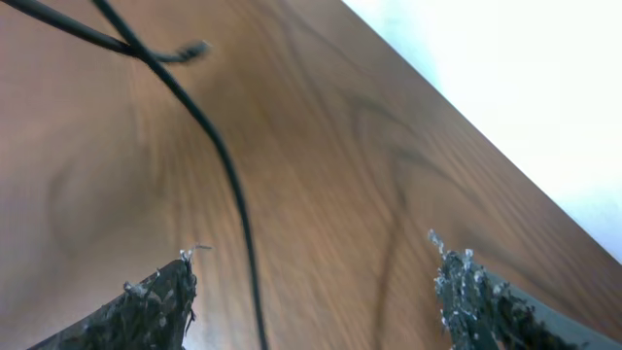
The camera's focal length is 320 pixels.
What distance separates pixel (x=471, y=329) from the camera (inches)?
3.1 inches.
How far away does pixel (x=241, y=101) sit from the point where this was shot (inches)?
15.7 inches.
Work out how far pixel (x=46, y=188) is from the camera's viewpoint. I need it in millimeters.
345 millimeters.
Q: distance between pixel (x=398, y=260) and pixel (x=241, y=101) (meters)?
0.263 meters.
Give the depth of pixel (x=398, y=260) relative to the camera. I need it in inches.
11.5 inches.
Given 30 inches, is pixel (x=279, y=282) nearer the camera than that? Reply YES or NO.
YES.
